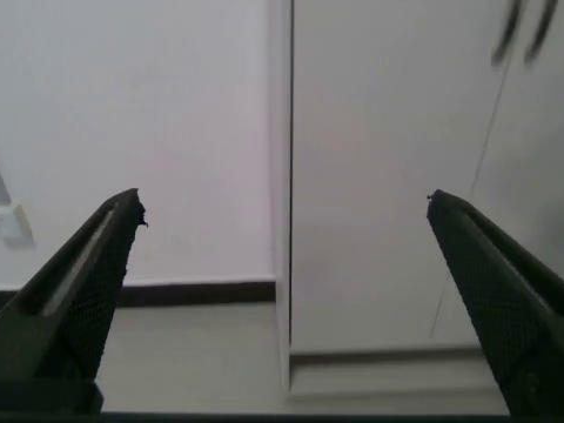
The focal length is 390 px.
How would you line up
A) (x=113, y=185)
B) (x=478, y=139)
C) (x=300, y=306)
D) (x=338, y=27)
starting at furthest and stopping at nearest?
1. (x=113, y=185)
2. (x=300, y=306)
3. (x=478, y=139)
4. (x=338, y=27)

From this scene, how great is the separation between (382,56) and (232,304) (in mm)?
600

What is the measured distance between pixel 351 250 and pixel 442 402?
1.249ft

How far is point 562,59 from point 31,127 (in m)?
0.74

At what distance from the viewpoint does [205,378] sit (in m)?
0.69

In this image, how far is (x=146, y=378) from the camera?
68.5cm

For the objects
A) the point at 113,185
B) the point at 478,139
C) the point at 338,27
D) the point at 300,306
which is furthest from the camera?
the point at 113,185

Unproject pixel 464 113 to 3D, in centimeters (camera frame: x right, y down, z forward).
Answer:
(19.8, -10.7, 43.0)

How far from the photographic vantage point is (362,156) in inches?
17.39

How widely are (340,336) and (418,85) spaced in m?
0.38

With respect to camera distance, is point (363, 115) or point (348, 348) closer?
point (363, 115)

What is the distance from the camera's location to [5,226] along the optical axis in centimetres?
67.6

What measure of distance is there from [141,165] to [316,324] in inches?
16.04

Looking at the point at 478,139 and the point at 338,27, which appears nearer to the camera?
the point at 338,27

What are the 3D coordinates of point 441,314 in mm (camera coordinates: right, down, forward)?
(241, 157, 597)

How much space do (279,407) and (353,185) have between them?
0.42 meters

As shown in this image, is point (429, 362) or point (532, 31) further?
point (429, 362)

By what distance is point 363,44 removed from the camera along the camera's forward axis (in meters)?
0.38

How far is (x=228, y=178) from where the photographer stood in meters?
0.70

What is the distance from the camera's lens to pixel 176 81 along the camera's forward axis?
615 mm

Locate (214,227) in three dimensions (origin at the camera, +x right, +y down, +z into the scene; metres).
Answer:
(-0.135, 0.031, 0.746)

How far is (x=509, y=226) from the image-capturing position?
0.51 meters

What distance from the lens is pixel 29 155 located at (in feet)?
2.10
